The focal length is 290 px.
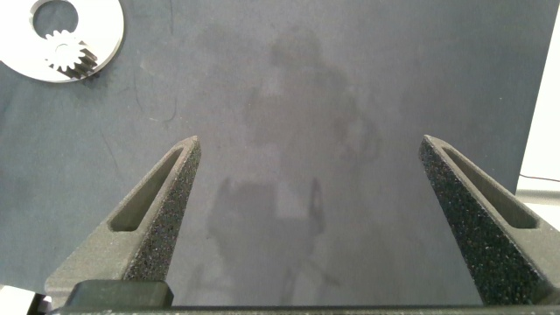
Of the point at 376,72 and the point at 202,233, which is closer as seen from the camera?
the point at 202,233

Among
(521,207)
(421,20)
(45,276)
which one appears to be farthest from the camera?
(421,20)

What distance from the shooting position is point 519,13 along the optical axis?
1.278ft

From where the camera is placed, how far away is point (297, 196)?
33.7 centimetres

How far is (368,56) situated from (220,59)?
0.606 feet

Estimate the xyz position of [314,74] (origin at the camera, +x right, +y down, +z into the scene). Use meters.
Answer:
(0.038, -0.102, 0.349)

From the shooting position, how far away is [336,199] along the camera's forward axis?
1.124 feet

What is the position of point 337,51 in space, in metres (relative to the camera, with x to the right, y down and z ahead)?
(0.067, -0.133, 0.354)

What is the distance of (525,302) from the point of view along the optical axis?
0.228ft

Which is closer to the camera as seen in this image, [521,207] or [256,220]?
[521,207]

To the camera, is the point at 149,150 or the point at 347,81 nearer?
the point at 149,150

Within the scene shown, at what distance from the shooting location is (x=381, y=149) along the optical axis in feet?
1.16

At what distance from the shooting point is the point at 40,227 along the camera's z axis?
30.2cm

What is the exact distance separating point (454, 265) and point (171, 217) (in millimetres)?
382

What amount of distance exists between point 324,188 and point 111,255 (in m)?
0.29

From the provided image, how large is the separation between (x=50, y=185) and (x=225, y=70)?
229 mm

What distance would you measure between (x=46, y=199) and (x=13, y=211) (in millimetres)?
33

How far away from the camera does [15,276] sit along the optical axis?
0.30 metres

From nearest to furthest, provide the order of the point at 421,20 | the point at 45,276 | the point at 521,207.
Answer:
1. the point at 521,207
2. the point at 45,276
3. the point at 421,20

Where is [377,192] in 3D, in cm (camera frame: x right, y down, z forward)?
(11.5, 4.3, 35.0)

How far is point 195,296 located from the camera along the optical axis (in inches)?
12.46

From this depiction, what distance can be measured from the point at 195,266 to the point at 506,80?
464 millimetres

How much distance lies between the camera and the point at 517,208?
84mm
